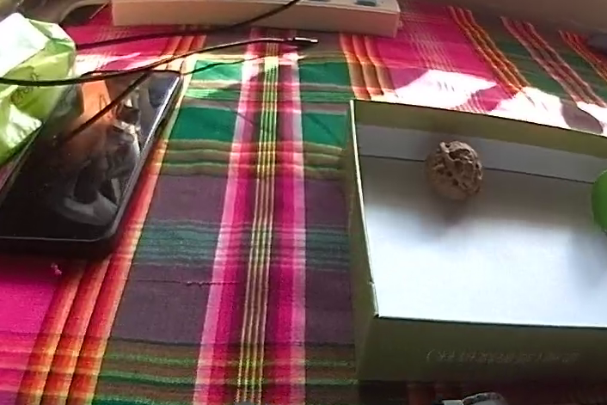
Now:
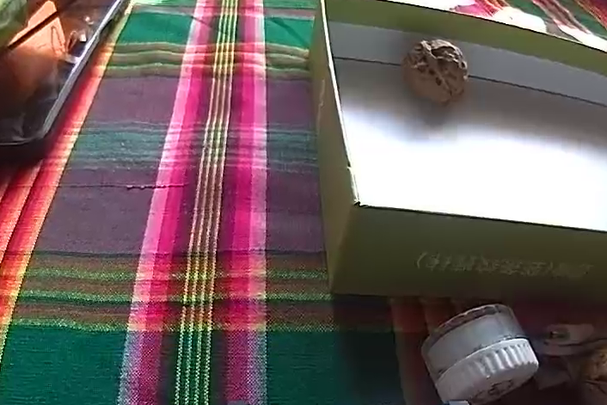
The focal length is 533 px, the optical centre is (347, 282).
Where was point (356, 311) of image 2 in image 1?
[378, 394]
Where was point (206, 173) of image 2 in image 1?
[254, 272]
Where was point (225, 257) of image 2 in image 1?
[271, 348]
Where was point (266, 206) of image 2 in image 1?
[305, 303]
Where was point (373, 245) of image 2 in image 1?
[391, 344]
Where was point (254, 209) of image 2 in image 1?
[295, 305]
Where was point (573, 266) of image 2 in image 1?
[561, 354]
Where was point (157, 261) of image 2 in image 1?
[215, 350]
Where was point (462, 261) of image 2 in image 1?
[464, 355]
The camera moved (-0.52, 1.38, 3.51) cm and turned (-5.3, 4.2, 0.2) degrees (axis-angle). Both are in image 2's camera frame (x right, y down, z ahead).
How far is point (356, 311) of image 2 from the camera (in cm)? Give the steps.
Same point in image 1: (378, 394)
Lens distortion: small
Corrected for the turn = (378, 394) rotated by (5.3, -4.2, -0.2) degrees = (339, 343)
Shift in y = 343 - 311 = 32 px
Pixels from centre = 343 - 282 = 61 px
Depth = (focal length * move down - pixels from centre * move ahead) / shift = (533 * 1.38 - 61 * 3.51) / 32 = (735.54 - 214.11) / 32 = 521.43 / 32 = 16.3 cm
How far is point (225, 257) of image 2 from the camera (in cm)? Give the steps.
Same point in image 1: (271, 348)
Lens distortion: small
Corrected for the turn = (271, 348) rotated by (5.3, -4.2, -0.2) degrees = (231, 299)
Shift in y = 299 - 257 = 42 px
Pixels from centre = 299 - 282 = 17 px
Depth = (focal length * move down - pixels from centre * move ahead) / shift = (533 * 1.38 - 17 * 3.51) / 42 = (735.54 - 59.67) / 42 = 675.87 / 42 = 16.1 cm
